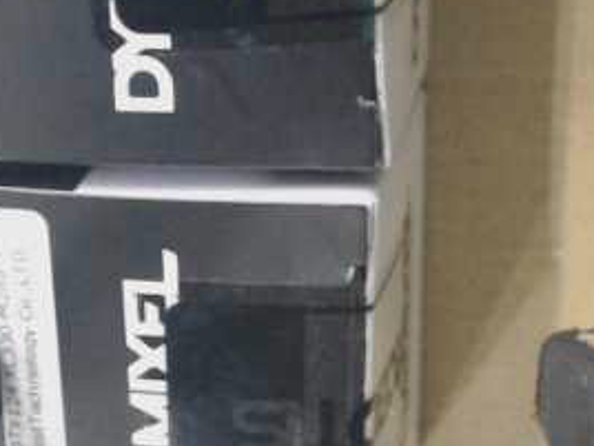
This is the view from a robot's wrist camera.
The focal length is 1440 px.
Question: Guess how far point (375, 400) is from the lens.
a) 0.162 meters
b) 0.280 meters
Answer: a)

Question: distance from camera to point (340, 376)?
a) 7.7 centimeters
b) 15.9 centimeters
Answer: b)

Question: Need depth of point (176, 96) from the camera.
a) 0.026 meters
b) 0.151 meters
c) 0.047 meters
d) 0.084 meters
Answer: b)

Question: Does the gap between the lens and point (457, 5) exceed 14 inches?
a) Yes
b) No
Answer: b)

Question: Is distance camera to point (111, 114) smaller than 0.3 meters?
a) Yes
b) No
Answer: a)

